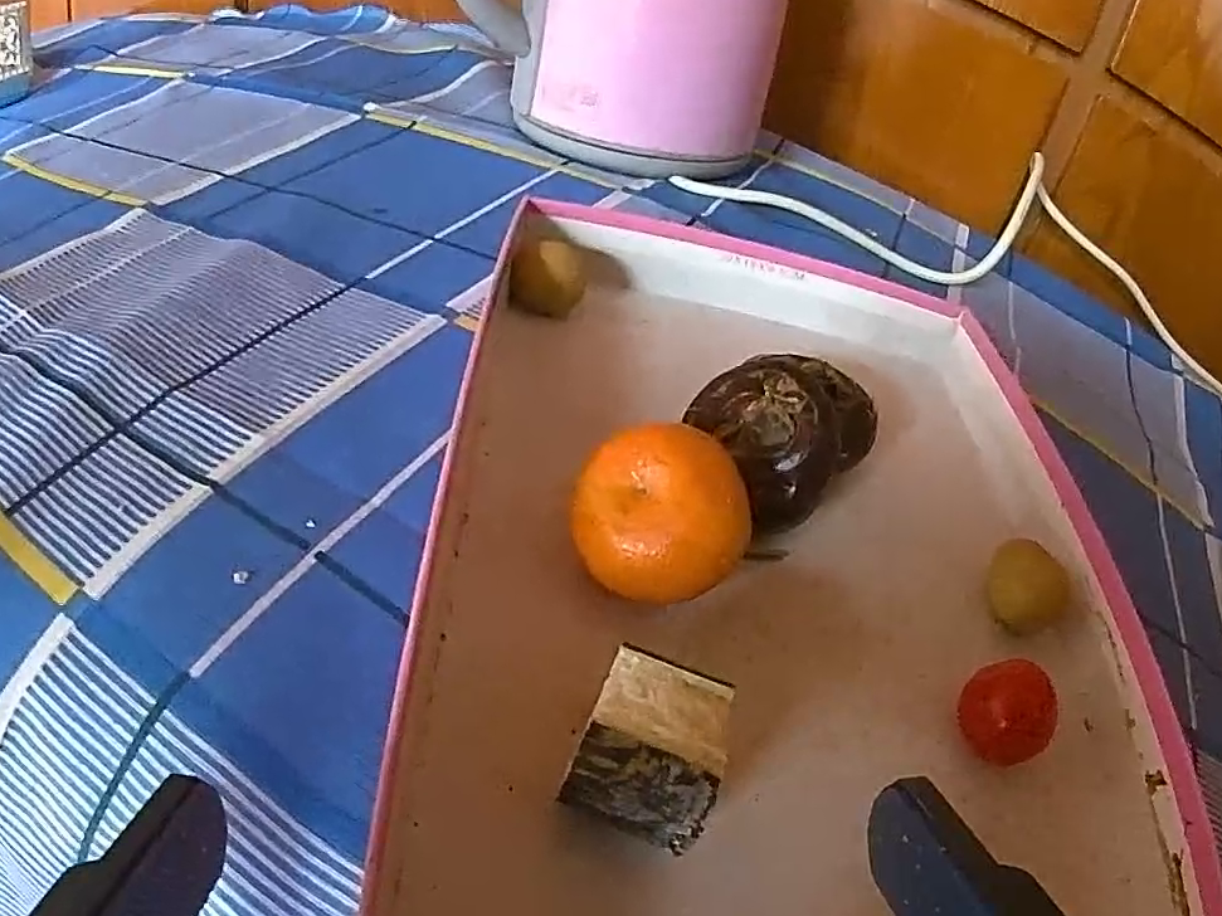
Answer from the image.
In this photo, which edge of the red tomato @ (1006, 711) faces toward the dark fruit @ (785, 430): left or right?
A: left B: right
-> A
Would a stick that only spans the distance from the camera to the dark fruit @ (785, 430) be long enough to touch the brown block @ (653, 749) from the camera?
A: yes B: no
-> A
Compared with the dark fruit @ (785, 430), does the brown block @ (653, 749) need the focus ring turned more toward infinity?
A: yes B: no
-> B
A lid slides in horizontally and hides the brown block @ (653, 749) only after hiding the red tomato @ (1006, 711). From which side of the image does it enter: right or left?
A: right B: left
-> A
